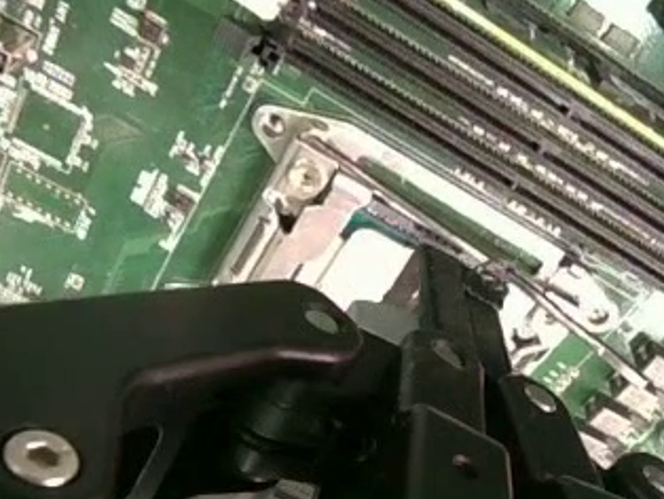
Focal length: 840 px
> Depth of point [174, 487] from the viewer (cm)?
It's roughly 10.0 cm from the lens.
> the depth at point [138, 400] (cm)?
About 8.5 cm.
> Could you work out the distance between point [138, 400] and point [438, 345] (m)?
Best guess: 0.052 m.
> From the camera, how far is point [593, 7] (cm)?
Somewhere near 17.6 cm.
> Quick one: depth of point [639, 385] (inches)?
The depth is 8.4 in.
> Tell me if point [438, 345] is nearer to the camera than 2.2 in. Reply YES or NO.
NO.
